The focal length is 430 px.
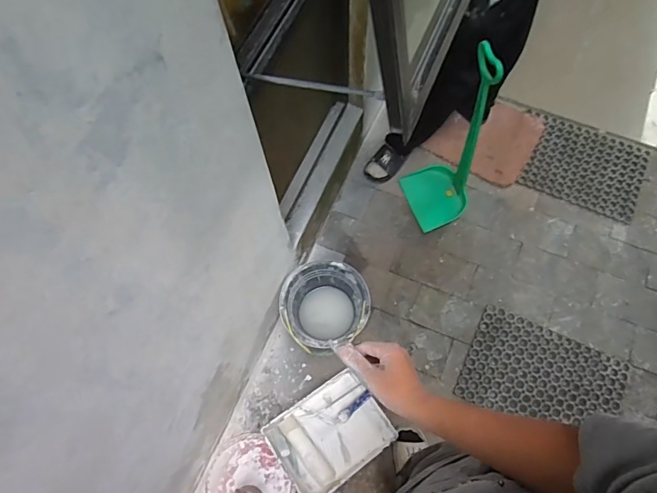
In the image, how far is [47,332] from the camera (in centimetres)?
52.5

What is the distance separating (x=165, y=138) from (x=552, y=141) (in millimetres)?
1656

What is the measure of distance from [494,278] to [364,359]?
1.107 metres

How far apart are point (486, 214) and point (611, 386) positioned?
745mm

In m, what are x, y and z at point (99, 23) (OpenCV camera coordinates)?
(-0.223, -0.216, 0.462)

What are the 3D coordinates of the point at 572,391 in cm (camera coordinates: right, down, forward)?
(82.1, 48.7, 137.1)

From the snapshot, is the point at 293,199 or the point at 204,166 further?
the point at 293,199

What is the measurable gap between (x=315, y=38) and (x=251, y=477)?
1344 millimetres

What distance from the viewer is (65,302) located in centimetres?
53.7

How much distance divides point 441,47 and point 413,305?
908 mm

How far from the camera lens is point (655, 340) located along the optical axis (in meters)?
1.444

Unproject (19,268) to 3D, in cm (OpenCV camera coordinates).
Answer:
(-31.1, 2.5, 46.1)

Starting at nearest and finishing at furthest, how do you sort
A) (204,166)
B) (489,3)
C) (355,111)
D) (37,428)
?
(37,428), (204,166), (489,3), (355,111)

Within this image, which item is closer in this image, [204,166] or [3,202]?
[3,202]

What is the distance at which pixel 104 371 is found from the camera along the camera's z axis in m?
0.668

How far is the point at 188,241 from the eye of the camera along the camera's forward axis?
771 millimetres

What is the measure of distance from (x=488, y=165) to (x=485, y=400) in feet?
2.932

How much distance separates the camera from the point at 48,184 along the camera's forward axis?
465 millimetres

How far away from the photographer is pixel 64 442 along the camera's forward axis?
0.630 metres

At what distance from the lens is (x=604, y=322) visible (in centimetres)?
147.7

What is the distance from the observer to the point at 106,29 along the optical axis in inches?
18.60

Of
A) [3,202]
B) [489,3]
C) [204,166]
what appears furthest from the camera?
[489,3]

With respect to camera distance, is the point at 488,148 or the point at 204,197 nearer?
the point at 204,197
